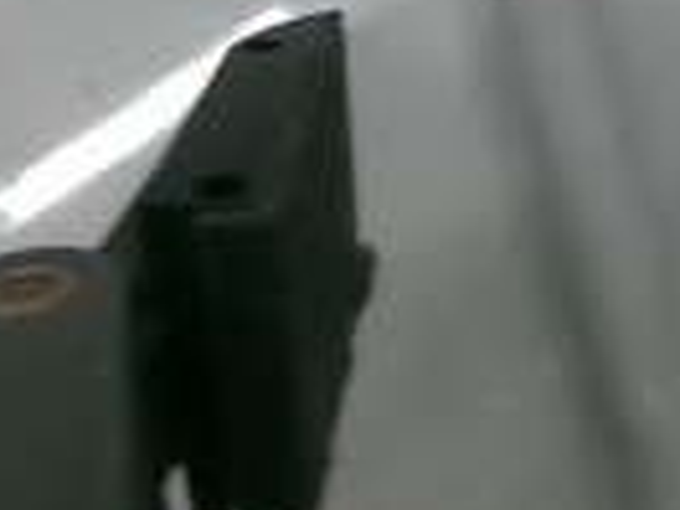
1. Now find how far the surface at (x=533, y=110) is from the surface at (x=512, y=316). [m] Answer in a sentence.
Taking depth into account, the surface at (x=512, y=316) and the surface at (x=533, y=110) are 0.022 meters apart.
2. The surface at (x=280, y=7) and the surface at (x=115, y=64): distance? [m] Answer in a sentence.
The estimated distance from the surface at (x=115, y=64) to the surface at (x=280, y=7) is 0.017 meters.
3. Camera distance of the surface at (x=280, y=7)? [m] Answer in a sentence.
The surface at (x=280, y=7) is at a depth of 0.114 meters.
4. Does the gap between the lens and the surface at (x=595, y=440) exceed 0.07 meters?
yes
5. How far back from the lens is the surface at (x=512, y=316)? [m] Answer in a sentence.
The estimated depth of the surface at (x=512, y=316) from the camera is 0.118 meters.
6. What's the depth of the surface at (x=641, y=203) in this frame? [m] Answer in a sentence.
The depth of the surface at (x=641, y=203) is 0.111 meters.
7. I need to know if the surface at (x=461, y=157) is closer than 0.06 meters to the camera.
no
